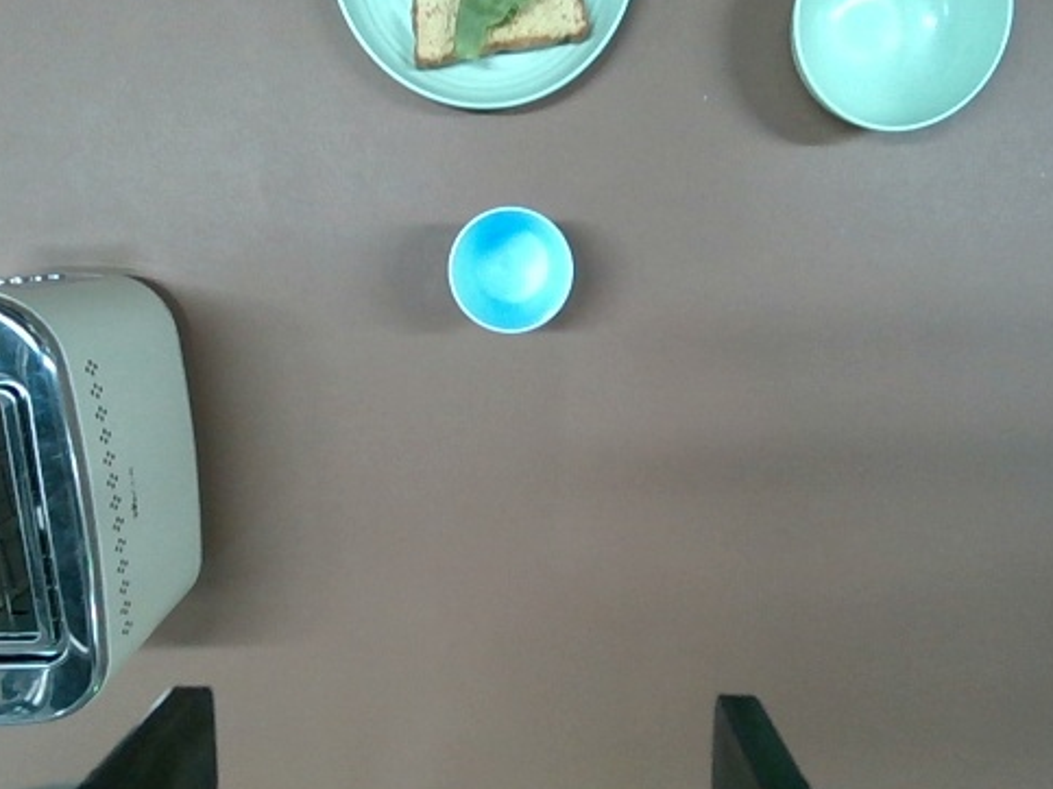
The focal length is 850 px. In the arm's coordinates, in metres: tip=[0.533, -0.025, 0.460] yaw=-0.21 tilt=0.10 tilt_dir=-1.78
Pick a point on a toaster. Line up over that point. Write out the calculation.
Toaster: at (35, 389)
Where the gripper would land: (505, 388)
Error right in the picture ≈ -0.242 m
Error up in the picture ≈ 0.032 m
Picture right, in the arm's axes = (cos(yaw), sin(yaw)) = (cos(-0.21), sin(-0.21)) = (0.978, -0.208)
Picture up, in the arm's axes = (-sin(yaw), cos(yaw)) = (0.208, 0.978)
Move = error right * picture right + error up * picture up = -0.242 * (0.978, -0.208) + 0.032 * (0.208, 0.978) = (-0.230, 0.082) m
Target = tip + move = (0.533, -0.025) + (-0.230, 0.082) = (0.303, 0.057) m
Length of the move = sqrt((-0.230)^2 + 0.082^2) = 0.244 m
Lined up before the move (within 0.02 m)? 0.244 >= 0.02, so no
